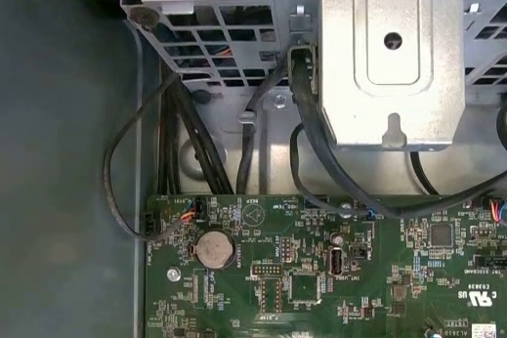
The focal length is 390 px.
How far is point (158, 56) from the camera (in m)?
0.221
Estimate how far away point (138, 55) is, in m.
0.209
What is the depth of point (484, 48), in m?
0.172
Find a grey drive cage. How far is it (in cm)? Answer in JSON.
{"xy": [393, 59], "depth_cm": 13.1}
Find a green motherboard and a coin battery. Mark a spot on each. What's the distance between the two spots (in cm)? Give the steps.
Green motherboard: at (300, 274), depth ≈ 21.1 cm
Coin battery: at (213, 248), depth ≈ 20.8 cm
Offset in the image plane ≈ 4.9 cm
Depth offset = 21.1 - 20.8 = 0.3 cm
Total distance = sqrt(offset in the image plane^2 + depth offset^2) = sqrt(4.9^2 + 0.3^2) = 4.9 cm
